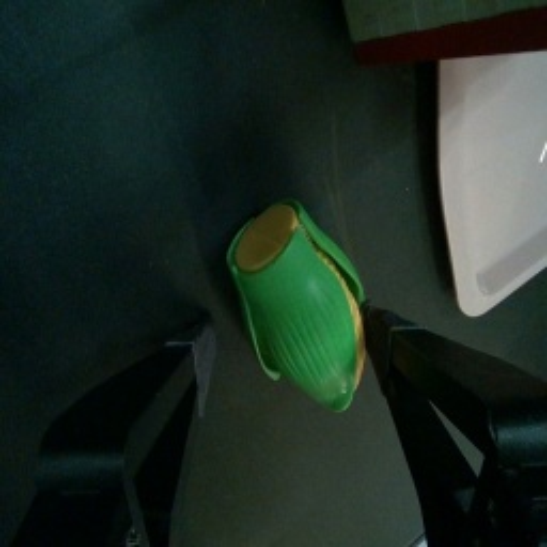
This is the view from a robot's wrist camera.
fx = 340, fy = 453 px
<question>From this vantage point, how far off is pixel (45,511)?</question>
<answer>6.9 cm</answer>
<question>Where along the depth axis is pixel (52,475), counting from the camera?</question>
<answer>6.9 cm</answer>
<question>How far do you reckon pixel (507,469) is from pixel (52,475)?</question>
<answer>9.6 cm</answer>
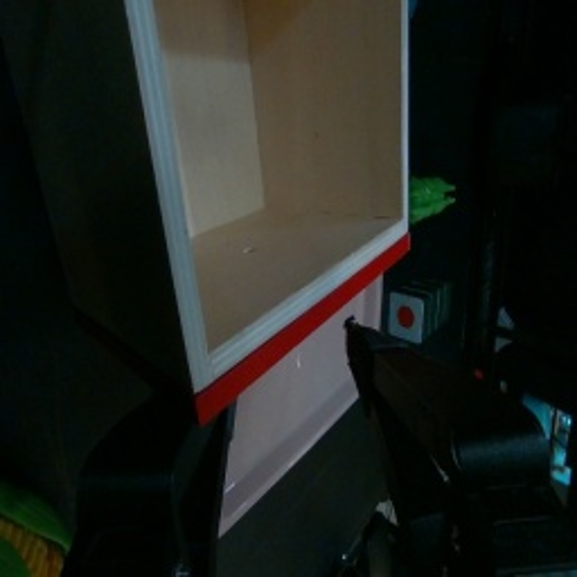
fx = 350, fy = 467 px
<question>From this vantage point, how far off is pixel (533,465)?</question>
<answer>7.1 cm</answer>
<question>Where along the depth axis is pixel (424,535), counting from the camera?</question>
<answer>10.0 cm</answer>
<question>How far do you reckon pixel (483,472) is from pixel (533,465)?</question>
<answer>1.0 cm</answer>
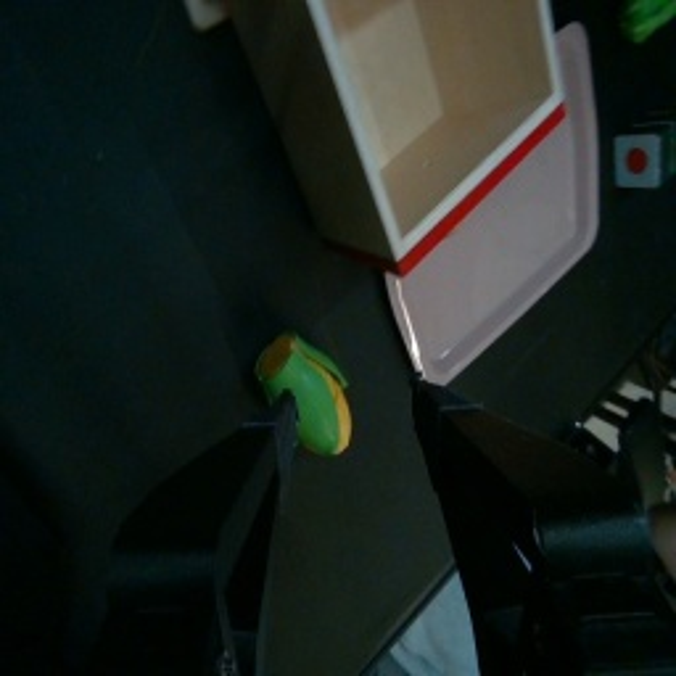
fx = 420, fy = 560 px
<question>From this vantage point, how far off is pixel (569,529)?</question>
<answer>7.2 cm</answer>
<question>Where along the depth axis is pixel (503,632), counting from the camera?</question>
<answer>9.9 cm</answer>
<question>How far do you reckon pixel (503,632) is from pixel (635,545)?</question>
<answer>4.0 cm</answer>
